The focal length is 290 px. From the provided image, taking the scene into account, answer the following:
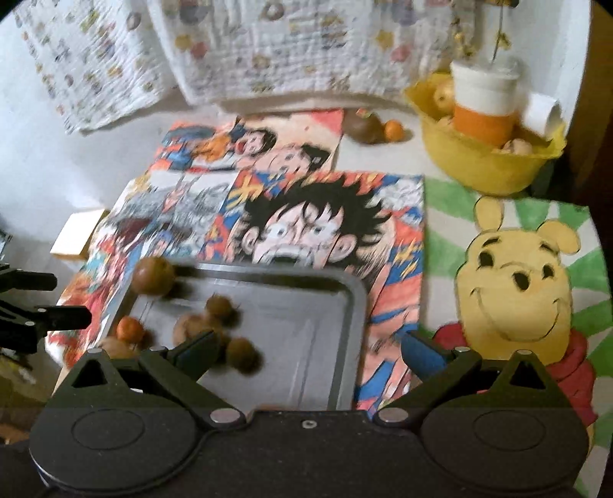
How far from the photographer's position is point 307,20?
0.293 m

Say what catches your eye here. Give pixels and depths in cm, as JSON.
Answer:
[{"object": "dark brown fruit", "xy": [362, 126], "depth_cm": 38.1}, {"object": "white-and-orange cup", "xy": [483, 103], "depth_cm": 23.3}, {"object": "yellow bowl", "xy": [483, 168], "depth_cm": 26.1}, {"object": "cartoon posters", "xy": [314, 226], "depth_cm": 33.0}]

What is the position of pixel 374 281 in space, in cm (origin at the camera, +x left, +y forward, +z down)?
(-6.2, 27.5, 1.7)

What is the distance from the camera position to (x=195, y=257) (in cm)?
34.1

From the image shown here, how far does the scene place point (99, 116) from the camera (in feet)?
1.654

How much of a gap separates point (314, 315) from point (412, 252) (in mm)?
115

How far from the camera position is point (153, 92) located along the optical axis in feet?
1.371

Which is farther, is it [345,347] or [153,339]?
[153,339]

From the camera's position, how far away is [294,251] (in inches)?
12.51

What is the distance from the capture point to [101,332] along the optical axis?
306 millimetres

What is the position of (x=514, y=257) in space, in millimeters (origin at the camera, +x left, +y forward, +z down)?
(-223, 257, -7)

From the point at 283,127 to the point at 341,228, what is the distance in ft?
0.847

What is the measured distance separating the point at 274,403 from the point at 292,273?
12.8cm

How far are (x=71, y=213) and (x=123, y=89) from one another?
98.9 cm

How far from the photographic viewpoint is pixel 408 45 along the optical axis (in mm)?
293

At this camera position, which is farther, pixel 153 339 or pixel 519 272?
pixel 153 339

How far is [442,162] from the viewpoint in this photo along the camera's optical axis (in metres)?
0.310

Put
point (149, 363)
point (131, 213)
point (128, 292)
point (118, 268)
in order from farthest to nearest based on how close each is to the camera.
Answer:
point (131, 213)
point (118, 268)
point (128, 292)
point (149, 363)
